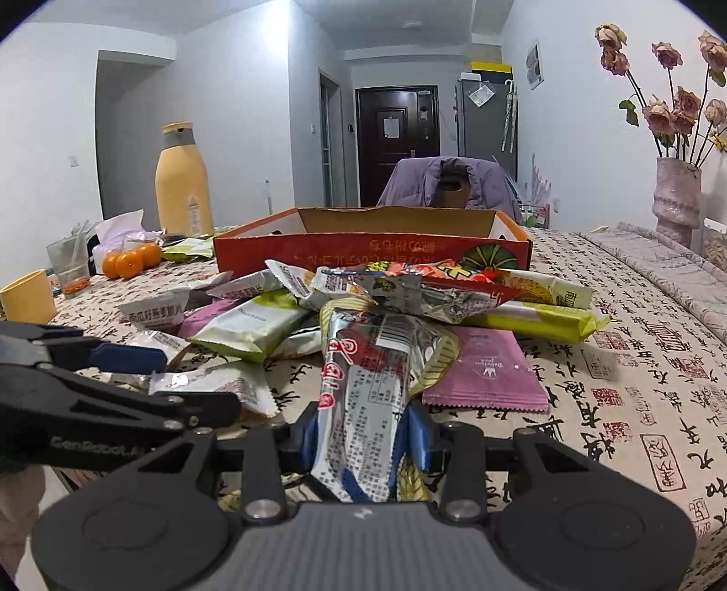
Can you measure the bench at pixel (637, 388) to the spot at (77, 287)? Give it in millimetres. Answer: Approximately 769 mm.
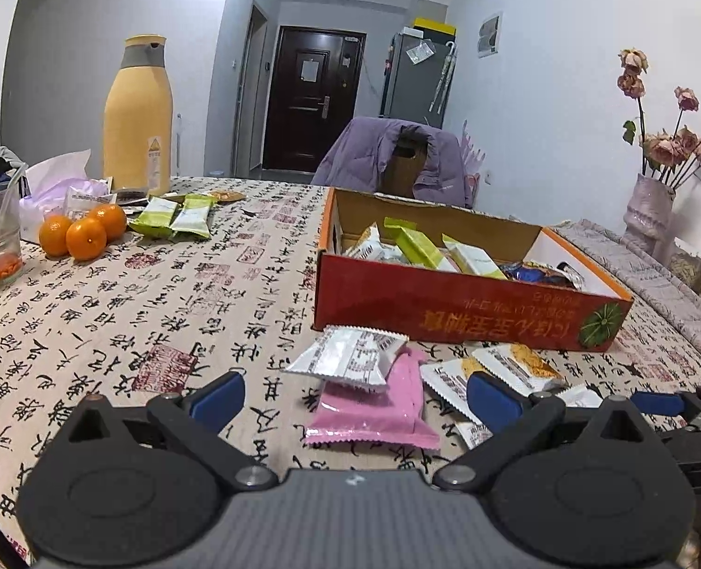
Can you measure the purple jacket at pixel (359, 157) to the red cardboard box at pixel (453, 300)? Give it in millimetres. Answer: Approximately 1073 mm.
